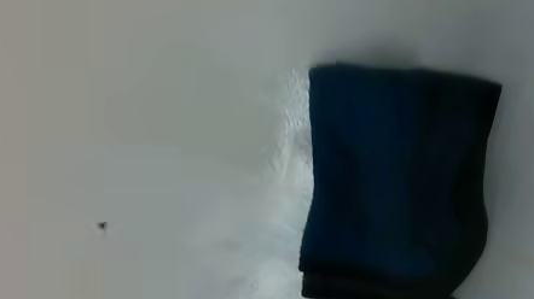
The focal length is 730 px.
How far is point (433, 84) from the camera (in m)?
0.36
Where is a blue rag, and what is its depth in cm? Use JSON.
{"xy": [399, 187], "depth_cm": 37.3}
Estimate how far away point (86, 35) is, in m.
0.36
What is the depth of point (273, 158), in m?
0.38
